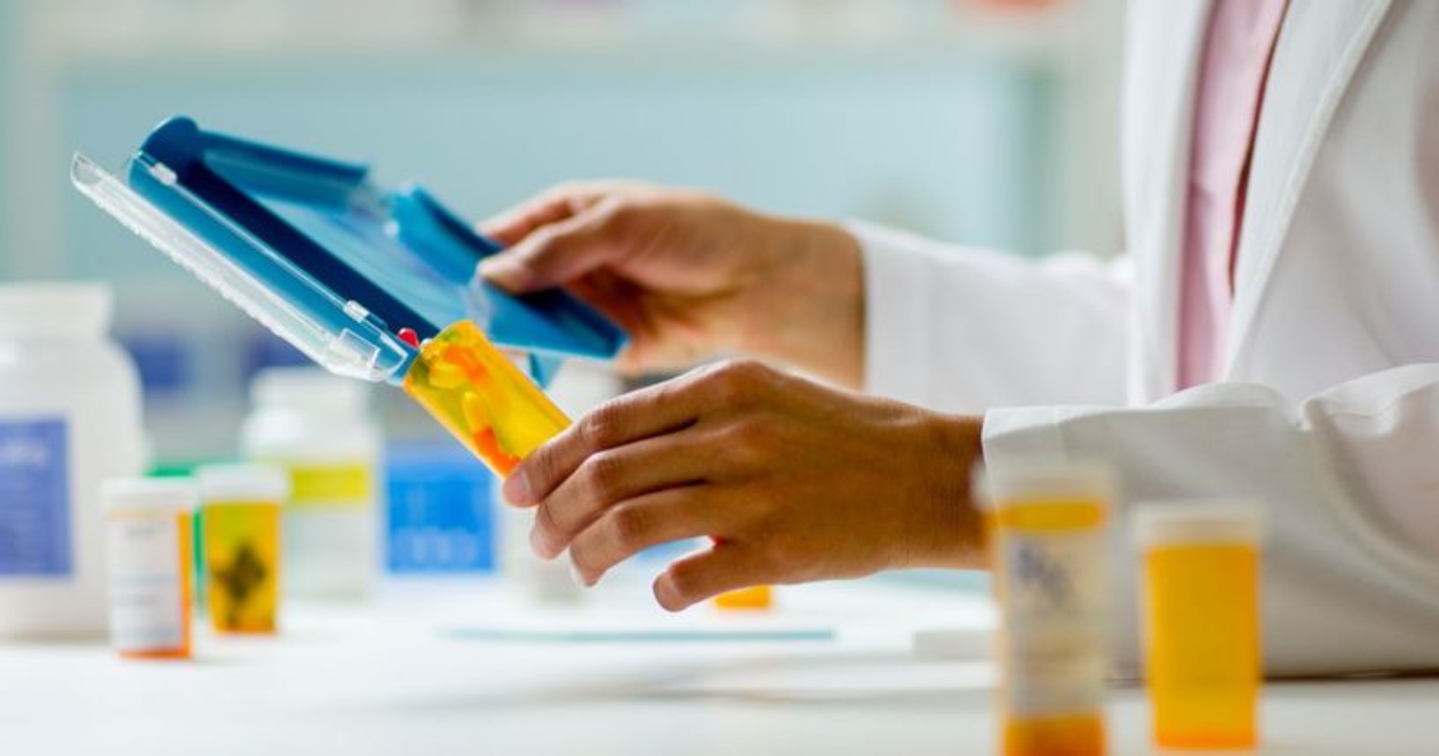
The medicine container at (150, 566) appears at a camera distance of 1181 millimeters.
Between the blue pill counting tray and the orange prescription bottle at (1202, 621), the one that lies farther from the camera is the blue pill counting tray.
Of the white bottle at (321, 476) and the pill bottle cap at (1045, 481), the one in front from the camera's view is the pill bottle cap.
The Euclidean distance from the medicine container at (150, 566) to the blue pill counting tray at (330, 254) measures 202 millimeters.
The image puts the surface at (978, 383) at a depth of 1325 millimeters.
